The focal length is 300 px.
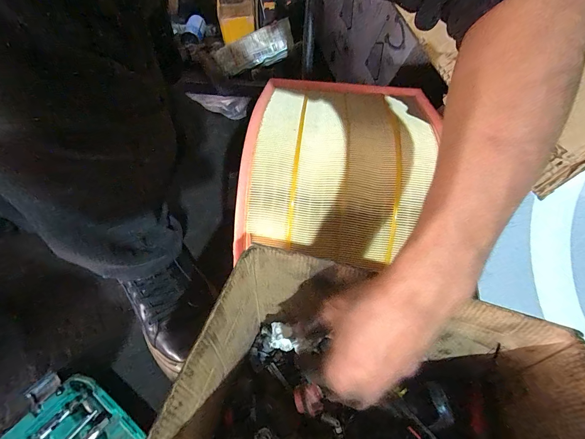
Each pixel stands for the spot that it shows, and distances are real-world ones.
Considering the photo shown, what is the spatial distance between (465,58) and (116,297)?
1.693 feet

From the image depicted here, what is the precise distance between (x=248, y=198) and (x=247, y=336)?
0.21 m

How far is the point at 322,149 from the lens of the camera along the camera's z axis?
349mm

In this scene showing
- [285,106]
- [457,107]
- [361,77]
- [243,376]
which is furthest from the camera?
[361,77]

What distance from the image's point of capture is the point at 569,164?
12.86 inches

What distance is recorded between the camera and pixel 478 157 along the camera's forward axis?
175 millimetres

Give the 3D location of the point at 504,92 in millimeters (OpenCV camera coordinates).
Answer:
(119, -71, 166)

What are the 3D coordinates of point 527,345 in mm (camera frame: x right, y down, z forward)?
(210, 112, 265)

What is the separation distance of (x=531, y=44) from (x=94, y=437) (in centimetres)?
49.7

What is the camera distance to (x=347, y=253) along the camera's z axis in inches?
13.62

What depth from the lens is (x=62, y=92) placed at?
0.40 meters

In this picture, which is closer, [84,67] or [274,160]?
[274,160]

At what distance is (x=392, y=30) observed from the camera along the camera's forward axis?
559mm

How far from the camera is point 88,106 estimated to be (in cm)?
43.1

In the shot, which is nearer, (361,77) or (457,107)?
(457,107)

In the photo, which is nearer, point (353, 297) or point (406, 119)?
point (353, 297)

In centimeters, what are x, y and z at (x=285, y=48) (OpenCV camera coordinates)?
(-1.7, -39.4, 68.4)

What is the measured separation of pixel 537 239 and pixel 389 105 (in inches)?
11.47

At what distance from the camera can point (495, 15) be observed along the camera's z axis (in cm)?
17.3

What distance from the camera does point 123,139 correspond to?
0.47m

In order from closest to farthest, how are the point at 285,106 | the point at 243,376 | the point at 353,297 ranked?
the point at 353,297, the point at 243,376, the point at 285,106

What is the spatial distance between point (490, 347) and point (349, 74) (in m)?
0.67

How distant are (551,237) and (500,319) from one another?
9.87 inches
